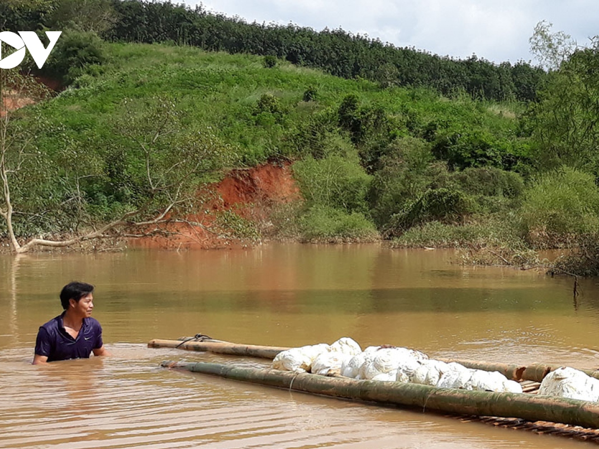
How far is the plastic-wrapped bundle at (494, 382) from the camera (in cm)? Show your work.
Edges: (465, 384), (522, 388)
Physical span ≈ 37.7 cm
Span in the image = √((522 - 465)² + (388 - 384)²) = 57 px
Focal length ≈ 820 px
Depth = focal length × physical span / span in the image = 820 × 37.7 / 57 = 542.4 cm
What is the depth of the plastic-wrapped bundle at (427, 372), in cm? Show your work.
Edges: (414, 370), (447, 370)
Physical span ≈ 23.1 cm
Span in the image = 447 - 414 = 33 px
Depth = focal length × physical span / span in the image = 820 × 23.1 / 33 = 574.0 cm
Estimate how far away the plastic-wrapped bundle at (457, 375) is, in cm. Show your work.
Edges: (456, 362), (443, 388)
Physical span ≈ 19.4 cm
Span in the image = √((456 - 443)² + (388 - 362)²) = 29 px
Depth = focal length × physical span / span in the image = 820 × 19.4 / 29 = 548.6 cm
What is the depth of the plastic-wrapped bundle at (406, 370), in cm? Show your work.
Edges: (395, 380), (420, 361)
Physical span ≈ 22.2 cm
Span in the image = √((420 - 395)² + (380 - 361)²) = 31 px
Depth = focal length × physical span / span in the image = 820 × 22.2 / 31 = 587.2 cm
